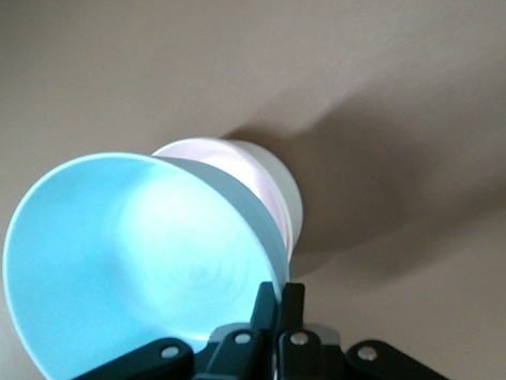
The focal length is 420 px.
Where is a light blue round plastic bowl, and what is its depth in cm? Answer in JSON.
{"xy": [131, 249], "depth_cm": 19.8}
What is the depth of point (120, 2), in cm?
33.0
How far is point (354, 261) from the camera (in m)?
0.299
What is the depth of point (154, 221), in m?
0.194
